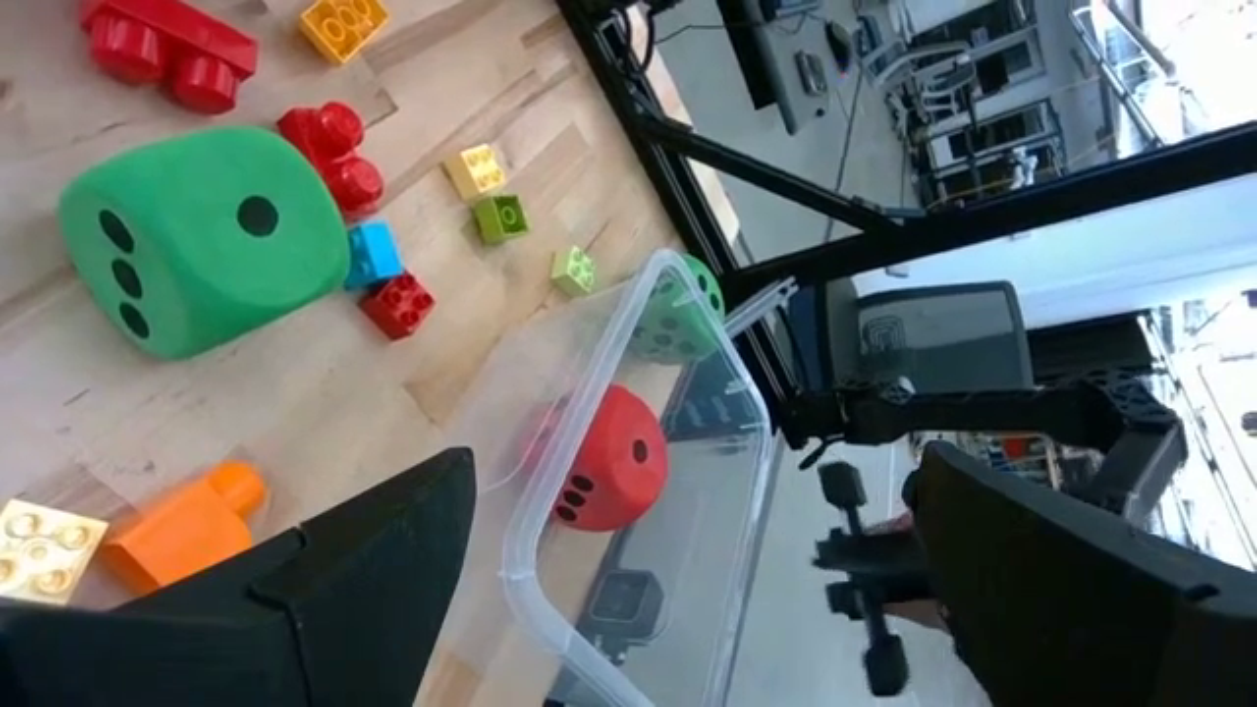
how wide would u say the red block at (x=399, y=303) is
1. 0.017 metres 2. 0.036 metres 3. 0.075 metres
2.
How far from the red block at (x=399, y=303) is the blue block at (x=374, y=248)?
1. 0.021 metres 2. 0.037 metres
2.
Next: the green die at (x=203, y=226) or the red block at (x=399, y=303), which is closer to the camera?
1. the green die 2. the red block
1.
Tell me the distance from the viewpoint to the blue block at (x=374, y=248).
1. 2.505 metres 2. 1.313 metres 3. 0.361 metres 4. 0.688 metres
3.
